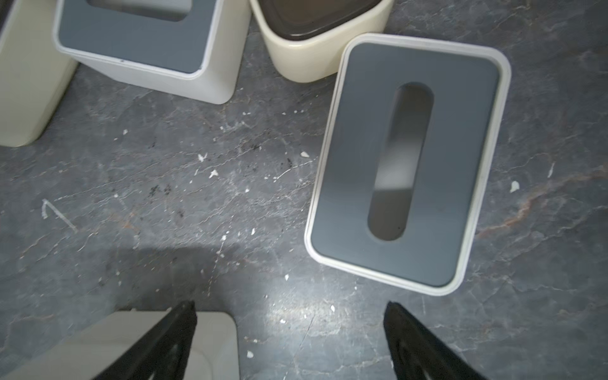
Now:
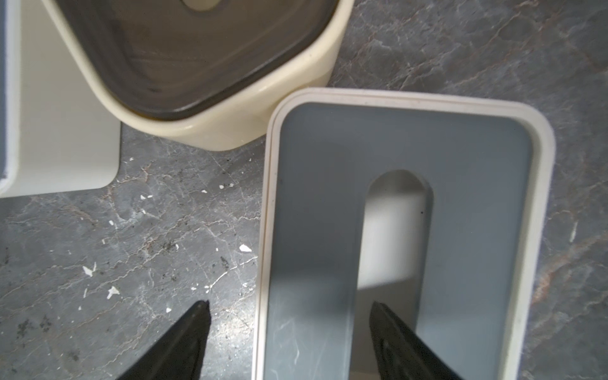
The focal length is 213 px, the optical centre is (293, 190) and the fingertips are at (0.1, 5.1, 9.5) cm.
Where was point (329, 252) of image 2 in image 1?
[367, 128]
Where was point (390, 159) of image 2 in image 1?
[410, 76]
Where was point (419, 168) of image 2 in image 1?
[427, 81]
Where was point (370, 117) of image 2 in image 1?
[400, 52]
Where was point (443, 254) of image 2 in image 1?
[436, 136]
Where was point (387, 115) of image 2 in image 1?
[410, 52]
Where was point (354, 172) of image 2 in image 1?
[388, 82]
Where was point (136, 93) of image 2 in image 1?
[275, 21]
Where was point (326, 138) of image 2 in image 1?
[373, 62]
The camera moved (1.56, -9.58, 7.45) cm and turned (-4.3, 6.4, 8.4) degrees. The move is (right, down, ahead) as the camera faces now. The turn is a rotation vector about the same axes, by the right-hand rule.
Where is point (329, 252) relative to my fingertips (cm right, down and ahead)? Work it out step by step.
Match in image 1: (367, 128)
Lens distortion: small, but non-square pixels can throw off triangulation
Depth by eye ≈ 10.1 cm
Right of the camera ≈ 1.7 cm
Down from the camera ≈ 2.7 cm
From the fingertips = (right, down, depth) - fingertips = (1.7, 2.7, 10.1) - (0.1, 5.1, 9.5) = (1.6, -2.4, 0.6) cm
Between the fingers? no
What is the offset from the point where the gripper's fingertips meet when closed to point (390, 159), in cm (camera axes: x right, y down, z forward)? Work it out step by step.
Match in image 1: (410, 76)
Lens distortion: small, but non-square pixels can throw off triangulation
Depth by eye ≈ 9.8 cm
Right of the camera = (x - centre x) × depth / focal length = (390 - 293) × 9.8 / 213 = 4.5 cm
Down from the camera = (y - centre y) × depth / focal length = (159 - 190) × 9.8 / 213 = -1.4 cm
From the fingertips = (right, down, depth) - fingertips = (4.5, -1.4, 9.8) - (0.1, 5.1, 9.5) = (4.4, -6.5, 0.3) cm
Between the fingers? no
